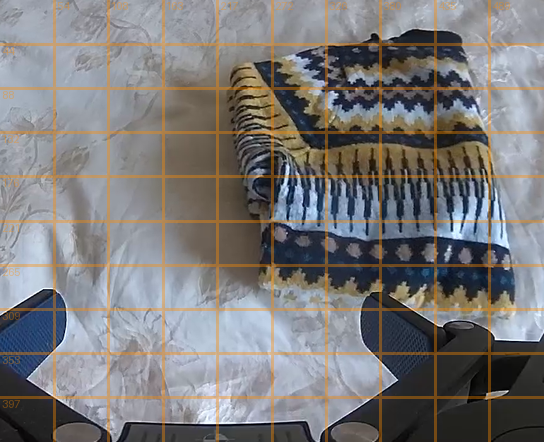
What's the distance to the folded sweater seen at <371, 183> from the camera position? 323 mm
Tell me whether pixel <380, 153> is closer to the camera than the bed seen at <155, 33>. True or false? True
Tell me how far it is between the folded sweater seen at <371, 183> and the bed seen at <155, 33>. 304 mm
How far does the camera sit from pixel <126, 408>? 309 mm
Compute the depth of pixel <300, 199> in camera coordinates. 307 mm
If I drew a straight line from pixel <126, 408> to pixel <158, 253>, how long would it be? 118 mm
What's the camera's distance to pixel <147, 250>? 338 mm
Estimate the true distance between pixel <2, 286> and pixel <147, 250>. 131 mm
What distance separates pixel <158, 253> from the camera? 337 mm
